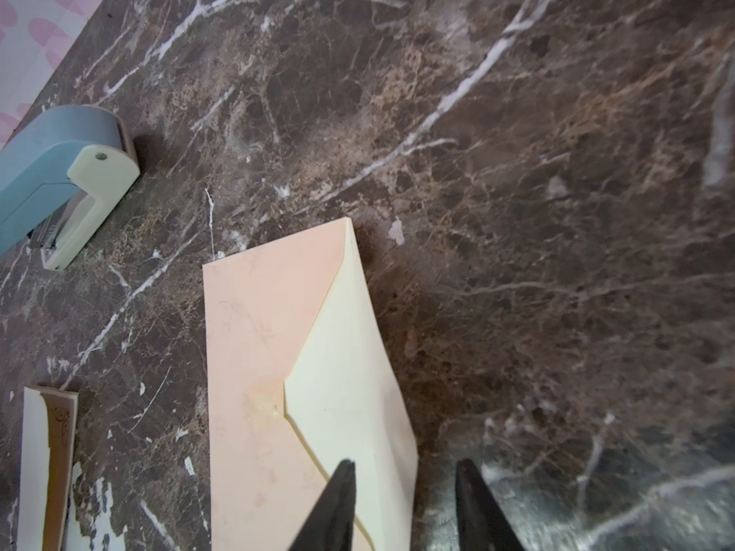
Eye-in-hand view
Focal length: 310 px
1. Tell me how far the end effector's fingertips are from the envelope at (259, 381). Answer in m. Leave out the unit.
0.111
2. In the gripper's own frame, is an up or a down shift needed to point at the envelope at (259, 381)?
down
